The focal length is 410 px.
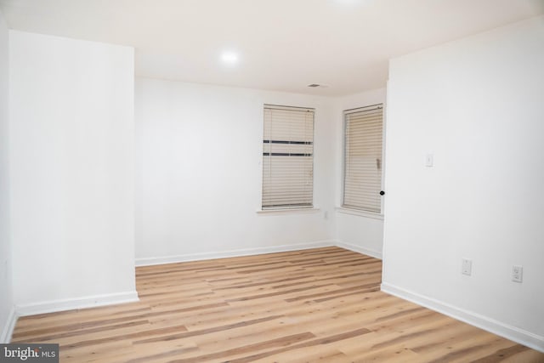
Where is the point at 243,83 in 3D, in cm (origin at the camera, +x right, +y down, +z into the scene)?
(-37, -128, 542)

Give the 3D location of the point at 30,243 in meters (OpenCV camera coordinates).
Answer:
(-2.01, 0.52, 3.42)

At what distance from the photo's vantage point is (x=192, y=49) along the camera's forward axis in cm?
383

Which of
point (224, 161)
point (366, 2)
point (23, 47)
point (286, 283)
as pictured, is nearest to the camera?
point (366, 2)

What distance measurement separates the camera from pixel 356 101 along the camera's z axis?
606cm

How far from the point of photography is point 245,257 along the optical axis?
572cm

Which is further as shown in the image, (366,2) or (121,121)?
(121,121)

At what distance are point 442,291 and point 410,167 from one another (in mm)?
1153

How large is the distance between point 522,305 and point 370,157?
317 cm

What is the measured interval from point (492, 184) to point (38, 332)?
363 cm

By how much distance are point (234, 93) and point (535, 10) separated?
367 cm

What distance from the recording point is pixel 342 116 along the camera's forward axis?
21.0ft

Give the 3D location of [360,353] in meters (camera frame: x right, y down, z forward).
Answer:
(0.61, 1.18, 2.84)

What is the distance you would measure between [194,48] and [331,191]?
3.50 m

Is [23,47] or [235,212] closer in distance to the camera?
[23,47]

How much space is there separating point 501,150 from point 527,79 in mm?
537

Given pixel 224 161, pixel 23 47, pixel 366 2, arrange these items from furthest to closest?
pixel 224 161, pixel 23 47, pixel 366 2

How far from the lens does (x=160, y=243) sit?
207 inches

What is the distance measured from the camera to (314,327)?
3270mm

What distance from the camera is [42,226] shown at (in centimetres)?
347

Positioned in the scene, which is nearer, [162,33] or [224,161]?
[162,33]

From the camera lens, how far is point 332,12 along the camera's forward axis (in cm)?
284

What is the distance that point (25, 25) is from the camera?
10.4 ft
